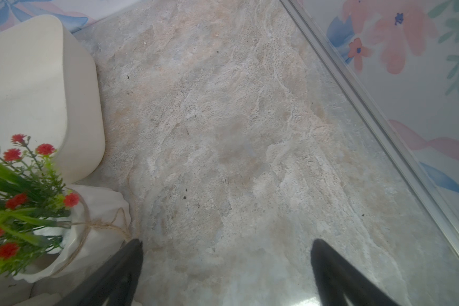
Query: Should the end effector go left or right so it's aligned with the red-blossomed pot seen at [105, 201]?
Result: Left.
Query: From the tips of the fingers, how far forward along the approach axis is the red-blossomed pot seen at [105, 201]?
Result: 118 millimeters.
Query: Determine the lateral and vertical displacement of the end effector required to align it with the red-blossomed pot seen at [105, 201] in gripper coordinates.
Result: 166 millimeters to the left and 76 millimeters down.
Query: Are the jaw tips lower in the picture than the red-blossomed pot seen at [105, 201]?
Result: Yes.
